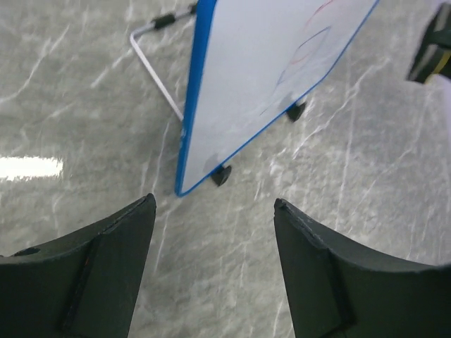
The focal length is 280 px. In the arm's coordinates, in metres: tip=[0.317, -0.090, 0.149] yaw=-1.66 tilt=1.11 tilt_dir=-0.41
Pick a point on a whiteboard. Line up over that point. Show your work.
Whiteboard: pixel (263, 52)
Spot straight below the gripper: (142, 205)
Gap right in the picture ≈ 0.028 m
Gap up in the picture ≈ 0.092 m
Picture right, in the arm's axes = (cos(yaw), sin(yaw)) = (cos(-1.66), sin(-1.66)) = (-0.089, -0.996)
Picture up, in the arm's axes = (-sin(yaw), cos(yaw)) = (0.996, -0.089)
Move = gap right × picture right + gap up × picture up = 0.028 × (-0.089, -0.996) + 0.092 × (0.996, -0.089) = (0.089, -0.036) m
New position = tip + move = (0.317, -0.090) + (0.089, -0.036) = (0.406, -0.126) m
Length of the move = √(0.089² + (-0.036)²) = 0.096 m
Lined up before moving (within 0.02 m)? 0.096 ≥ 0.02, so no
